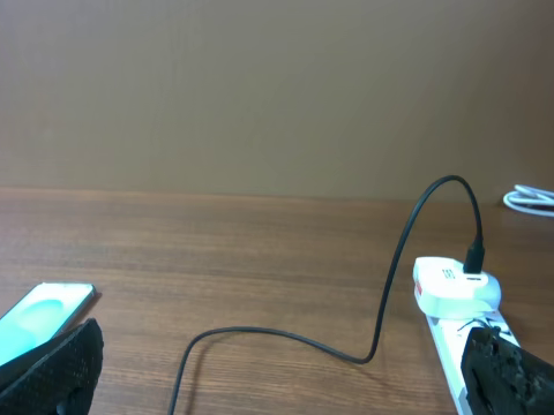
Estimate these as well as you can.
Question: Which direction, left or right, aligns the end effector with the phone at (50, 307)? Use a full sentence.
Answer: To line up with the phone at (50, 307), the gripper must shift left.

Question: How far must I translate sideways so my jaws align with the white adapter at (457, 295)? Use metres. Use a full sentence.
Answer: The TCP must translate sideways to align with the white adapter at (457, 295), by 0.152m right.

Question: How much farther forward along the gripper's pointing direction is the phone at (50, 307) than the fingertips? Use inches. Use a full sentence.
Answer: Measured along the approach axis, the fingertips are short of the phone at (50, 307) by 8.8in.

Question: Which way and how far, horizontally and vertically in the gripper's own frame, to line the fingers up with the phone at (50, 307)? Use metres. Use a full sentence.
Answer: The alignment correction needed for the phone at (50, 307) in the gripper frame is 0.236m left and 0.176m down.

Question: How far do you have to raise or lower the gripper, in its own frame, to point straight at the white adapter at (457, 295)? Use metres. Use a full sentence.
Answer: The up/down offset of the white adapter at (457, 295) from the tool axis, in the tool frame, is 0.137m down.

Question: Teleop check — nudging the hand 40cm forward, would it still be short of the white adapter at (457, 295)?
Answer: no

